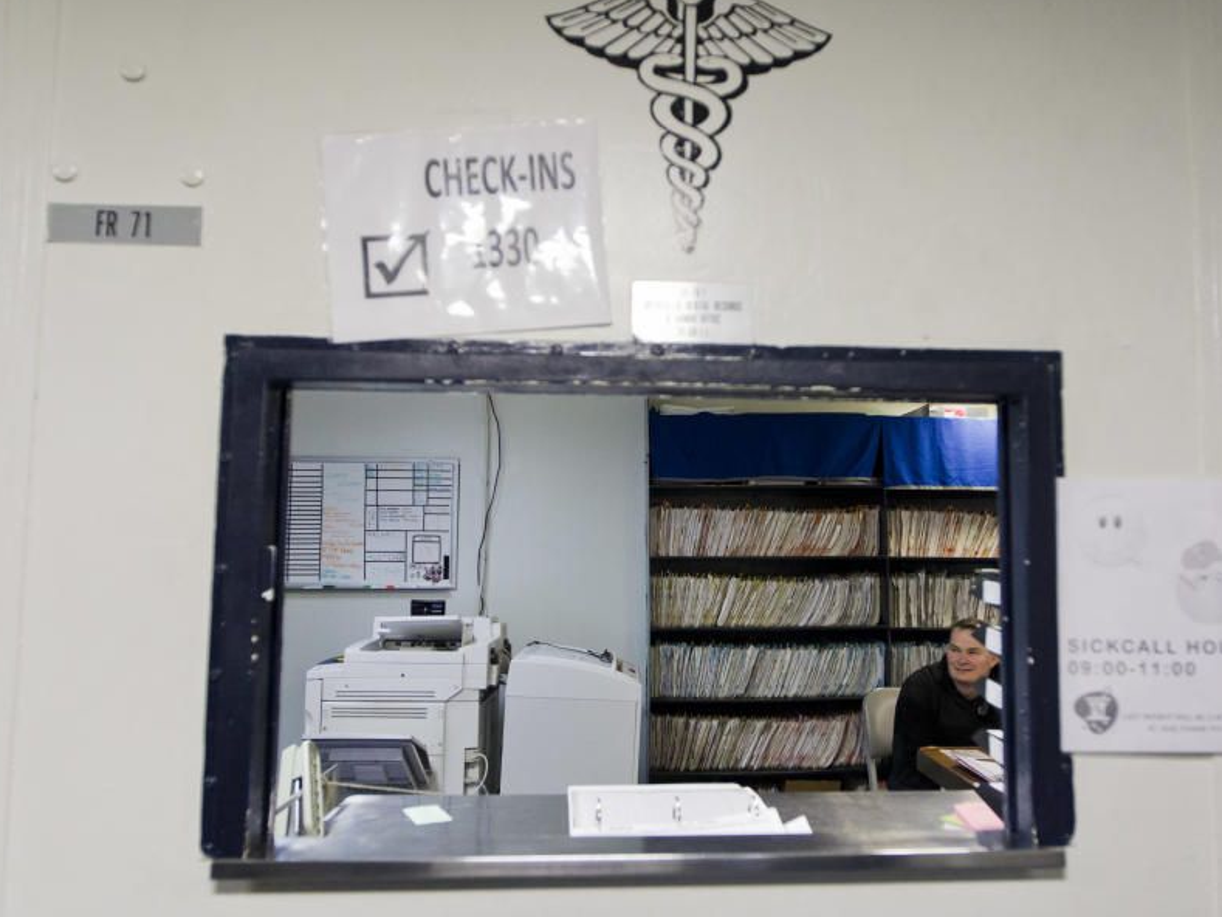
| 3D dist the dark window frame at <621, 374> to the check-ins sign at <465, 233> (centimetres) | 23.4 |
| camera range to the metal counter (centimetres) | 102.9 |
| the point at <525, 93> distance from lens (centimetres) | 106.3 |
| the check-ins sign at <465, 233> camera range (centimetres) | 104.9 |
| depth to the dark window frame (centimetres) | 104.0 |
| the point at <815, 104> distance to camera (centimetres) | 108.1 |
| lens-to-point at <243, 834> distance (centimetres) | 100.5 |
